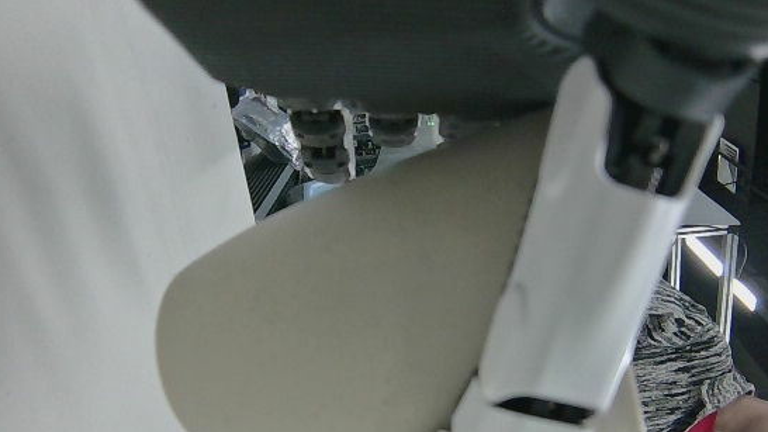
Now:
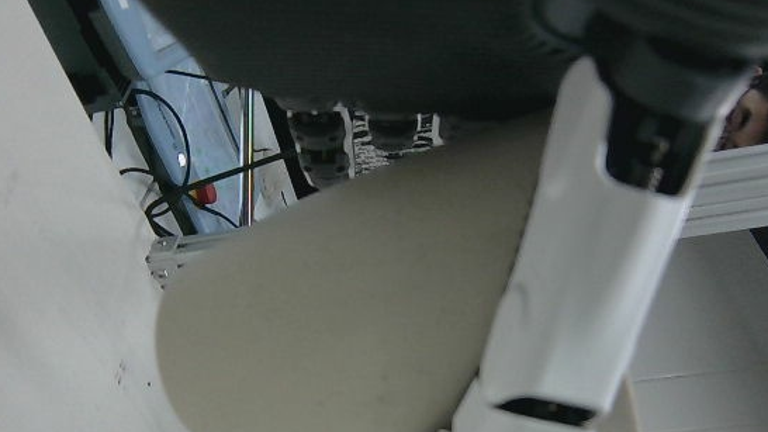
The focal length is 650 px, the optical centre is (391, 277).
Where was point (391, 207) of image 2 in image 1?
moved
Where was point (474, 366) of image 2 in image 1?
moved
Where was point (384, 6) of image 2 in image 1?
on the gripper
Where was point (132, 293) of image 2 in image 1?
out of view
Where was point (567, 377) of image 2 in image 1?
moved
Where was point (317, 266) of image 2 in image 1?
moved
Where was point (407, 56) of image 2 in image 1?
on the gripper
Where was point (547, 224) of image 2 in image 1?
moved
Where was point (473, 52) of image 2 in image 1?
on the gripper
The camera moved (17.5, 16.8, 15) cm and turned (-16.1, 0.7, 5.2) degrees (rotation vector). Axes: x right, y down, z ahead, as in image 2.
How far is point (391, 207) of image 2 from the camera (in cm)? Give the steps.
Same point in image 1: it moved, so can't triangulate
Depth: about 12.0 cm
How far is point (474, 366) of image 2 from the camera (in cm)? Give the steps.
Same point in image 1: it moved, so can't triangulate
Depth: about 11.2 cm
